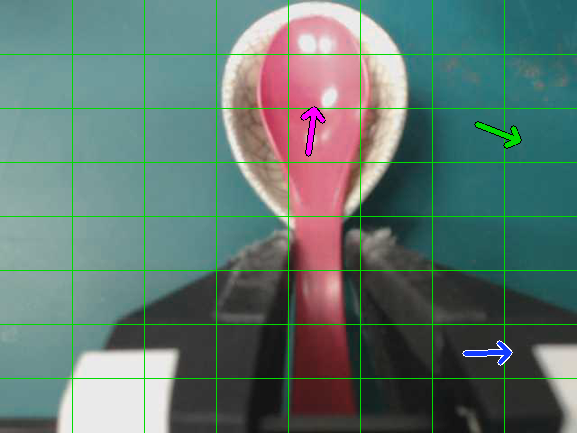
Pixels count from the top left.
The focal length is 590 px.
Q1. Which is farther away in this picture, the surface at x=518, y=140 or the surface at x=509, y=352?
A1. surface at x=518, y=140

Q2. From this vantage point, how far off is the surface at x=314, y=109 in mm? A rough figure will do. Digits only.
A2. 195

